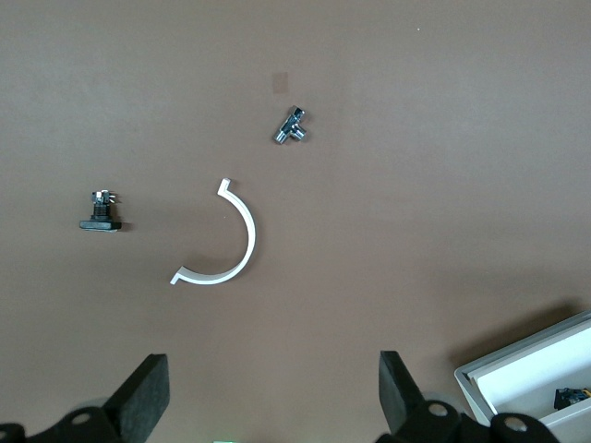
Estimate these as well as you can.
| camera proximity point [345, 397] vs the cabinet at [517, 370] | the cabinet at [517, 370] |
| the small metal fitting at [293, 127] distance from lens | 533 mm |
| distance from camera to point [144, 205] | 576 mm |
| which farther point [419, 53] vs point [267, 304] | point [267, 304] |
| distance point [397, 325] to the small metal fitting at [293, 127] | 373 mm |
